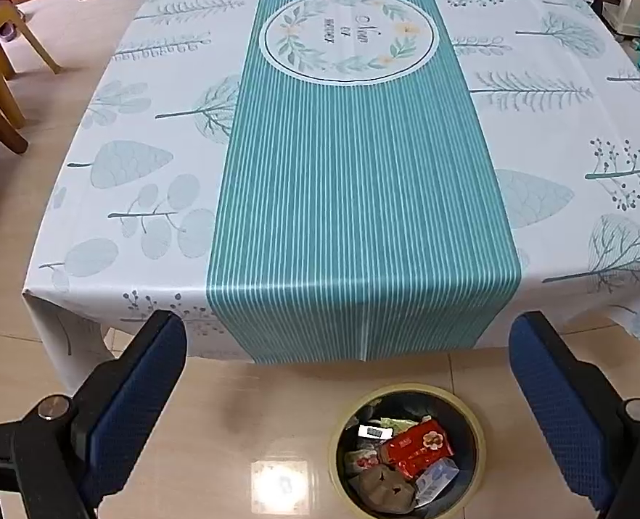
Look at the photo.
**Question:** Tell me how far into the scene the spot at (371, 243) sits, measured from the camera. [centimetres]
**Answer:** About 32.5 cm from the camera.

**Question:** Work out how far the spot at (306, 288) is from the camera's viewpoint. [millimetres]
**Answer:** The spot at (306, 288) sits about 313 mm away.

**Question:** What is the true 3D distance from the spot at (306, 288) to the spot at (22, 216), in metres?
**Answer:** About 1.305 m.

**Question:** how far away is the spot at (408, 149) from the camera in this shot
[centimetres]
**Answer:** Estimated at 36.5 cm.

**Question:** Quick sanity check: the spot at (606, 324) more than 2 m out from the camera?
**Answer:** Nope

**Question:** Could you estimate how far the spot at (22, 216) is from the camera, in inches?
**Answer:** Depth: 47.2 in.

